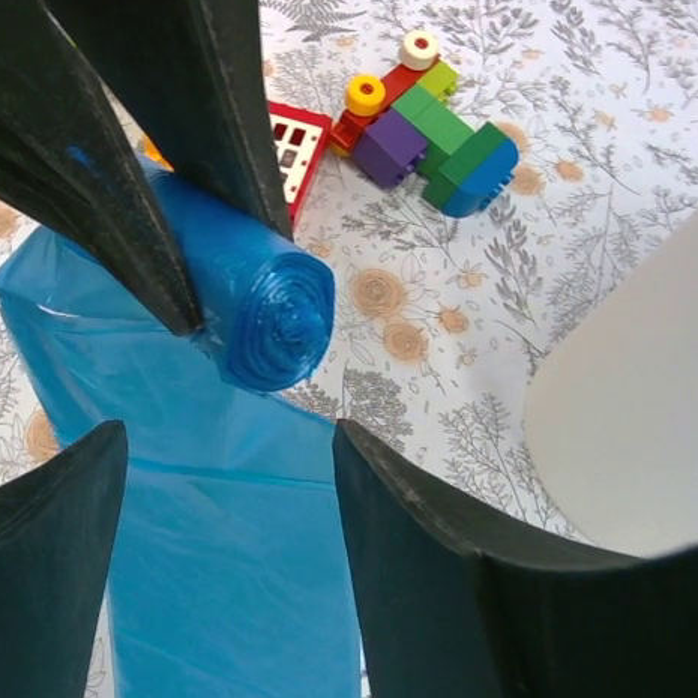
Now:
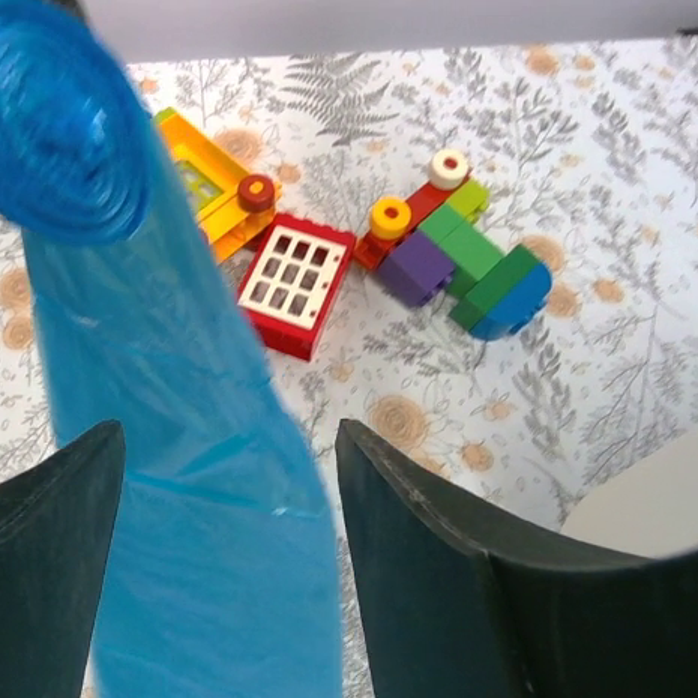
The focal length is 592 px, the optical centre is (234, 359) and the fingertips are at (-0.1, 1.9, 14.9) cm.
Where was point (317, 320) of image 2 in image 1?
[297, 197]
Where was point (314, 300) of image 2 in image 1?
[294, 177]
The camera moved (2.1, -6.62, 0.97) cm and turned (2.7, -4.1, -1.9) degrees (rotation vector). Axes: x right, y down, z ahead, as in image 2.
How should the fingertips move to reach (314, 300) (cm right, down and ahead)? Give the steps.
Match in image 1: (294, 177)
Lens distortion: small
Corrected for the turn = (294, 177) rotated by (-2.7, 4.1, 1.9) degrees = (342, 208)
Parallax in y = 208 - 300 = -92 px
Pixels from centre = 208 - 359 = -151 px
Depth = (focal length · move down - pixels from centre · move ahead) / parallax = (592 · (-6.62) - (-151) · 0.97) / (-92) = (-3919.04 - (-146.47)) / (-92) = -3772.57 / (-92) = 41.0 cm
Right of the camera = (x - centre x) · depth / focal length = (314 - 234) · 41.0 / 592 = 5.5 cm
Down from the camera = (y - centre y) · depth / focal length = (300 - 359) · 41.0 / 592 = -4.1 cm
Offset = (right, down, depth) - fingertips = (5.5, -4.1, 41.0) - (-0.1, 1.9, 14.9) = (5.6, -6.0, 26.1) cm
Between the fingers? no
